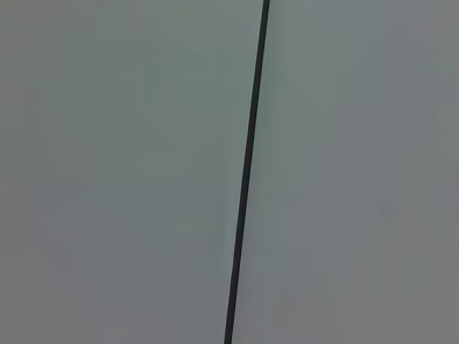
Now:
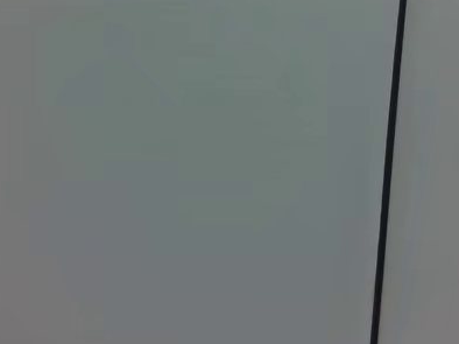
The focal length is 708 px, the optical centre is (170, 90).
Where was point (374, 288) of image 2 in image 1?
[228, 319]
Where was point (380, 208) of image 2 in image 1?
[236, 242]
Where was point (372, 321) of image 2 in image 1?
out of view
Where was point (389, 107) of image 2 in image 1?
[247, 147]
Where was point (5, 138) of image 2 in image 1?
out of view
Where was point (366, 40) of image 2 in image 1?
[228, 84]
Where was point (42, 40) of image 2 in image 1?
out of view
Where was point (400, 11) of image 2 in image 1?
[259, 58]
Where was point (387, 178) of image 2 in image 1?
[243, 214]
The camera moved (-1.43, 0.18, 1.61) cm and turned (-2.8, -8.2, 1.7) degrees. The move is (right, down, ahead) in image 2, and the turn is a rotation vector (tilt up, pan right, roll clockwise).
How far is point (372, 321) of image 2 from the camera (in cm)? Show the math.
Match in image 1: out of view, so can't triangulate
Depth ≈ 36.0 cm
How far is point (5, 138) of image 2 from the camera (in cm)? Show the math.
Match in image 1: out of view, so can't triangulate
Depth ≈ 39.7 cm
